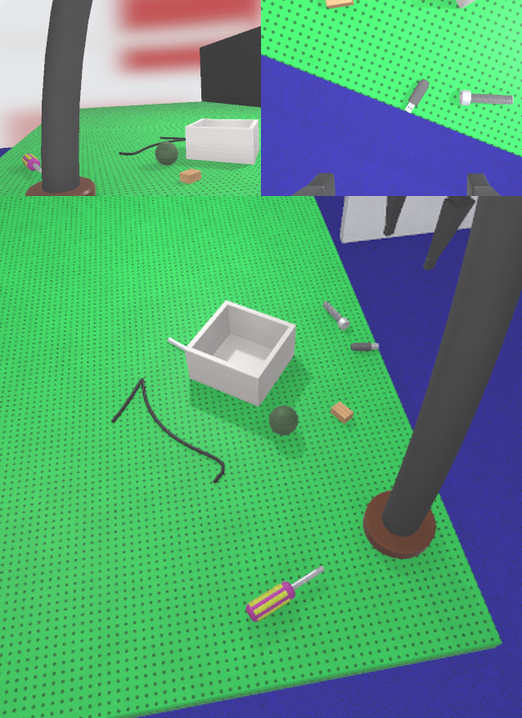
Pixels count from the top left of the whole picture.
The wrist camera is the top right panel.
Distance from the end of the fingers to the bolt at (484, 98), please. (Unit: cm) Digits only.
19
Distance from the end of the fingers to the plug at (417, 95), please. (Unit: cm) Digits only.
17
